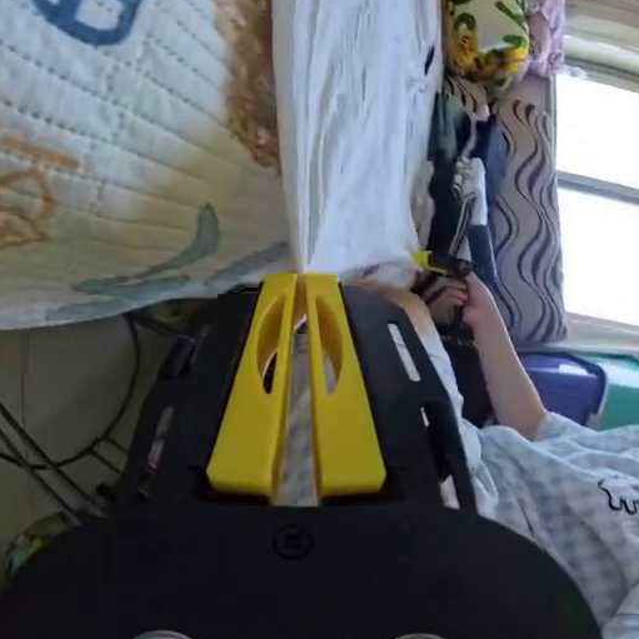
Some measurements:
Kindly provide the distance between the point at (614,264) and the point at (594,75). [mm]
That's roughly 1136 mm.

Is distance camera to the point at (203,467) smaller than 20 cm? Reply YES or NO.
YES

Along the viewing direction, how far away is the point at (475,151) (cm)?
I'd estimate 99.6 cm.

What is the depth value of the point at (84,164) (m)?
It's about 0.097 m away.

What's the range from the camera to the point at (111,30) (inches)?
3.1 in from the camera.

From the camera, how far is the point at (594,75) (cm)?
Its depth is about 136.7 cm.

